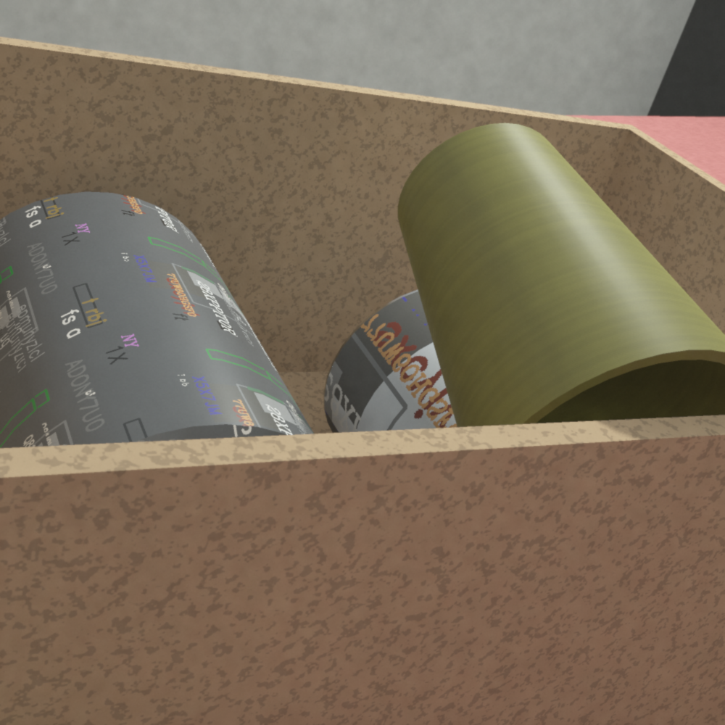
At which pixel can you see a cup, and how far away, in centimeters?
[547,293], 21.5 centimeters

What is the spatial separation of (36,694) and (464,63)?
2.929 meters

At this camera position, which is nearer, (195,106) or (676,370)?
(676,370)

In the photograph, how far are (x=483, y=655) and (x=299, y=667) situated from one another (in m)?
0.045

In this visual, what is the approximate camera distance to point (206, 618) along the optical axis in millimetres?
170

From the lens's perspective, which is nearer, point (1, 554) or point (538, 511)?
point (1, 554)

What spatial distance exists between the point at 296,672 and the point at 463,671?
4.2cm

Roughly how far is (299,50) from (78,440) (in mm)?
2760

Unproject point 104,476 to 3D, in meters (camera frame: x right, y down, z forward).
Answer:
(-0.037, 0.016, 0.143)

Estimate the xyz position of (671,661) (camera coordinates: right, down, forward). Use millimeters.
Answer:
(78, 75, 251)

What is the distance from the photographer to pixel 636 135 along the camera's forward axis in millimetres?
400

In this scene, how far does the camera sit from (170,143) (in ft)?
1.074

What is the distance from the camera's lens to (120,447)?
148mm

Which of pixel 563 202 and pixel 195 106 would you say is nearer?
pixel 563 202

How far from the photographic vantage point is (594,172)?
409 mm

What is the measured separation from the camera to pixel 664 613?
23.5 centimetres

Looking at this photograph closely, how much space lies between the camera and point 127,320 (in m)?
0.241

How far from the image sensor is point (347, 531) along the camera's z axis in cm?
17.2
